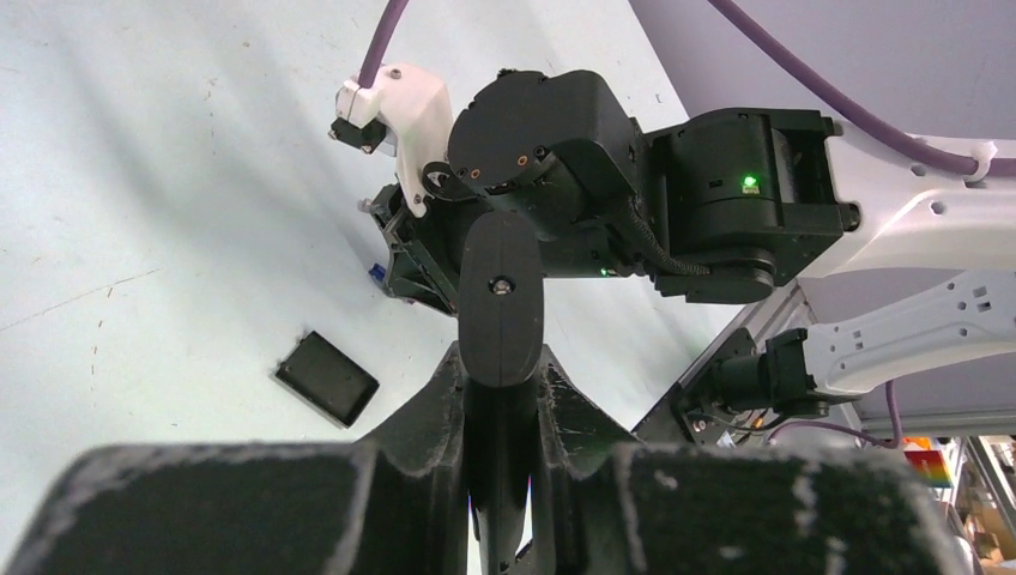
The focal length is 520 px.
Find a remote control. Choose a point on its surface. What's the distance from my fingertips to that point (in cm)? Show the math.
Where the fingertips would meet: pixel (506, 354), depth: about 14.9 cm
Remote control: pixel (327, 379), depth: about 35.8 cm
Ahead = object depth - fingertip depth = 35.8 - 14.9 = 20.9 cm
Right of the fingertips: about -12.7 cm
Down from the fingertips: about 4.4 cm
Straight-line distance = sqrt(ahead^2 + right^2 + down^2) = sqrt(20.9^2 + (-12.7)^2 + 4.4^2) = 24.8 cm
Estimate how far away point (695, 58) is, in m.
0.778
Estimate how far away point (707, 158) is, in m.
0.232
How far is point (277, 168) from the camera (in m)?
0.381
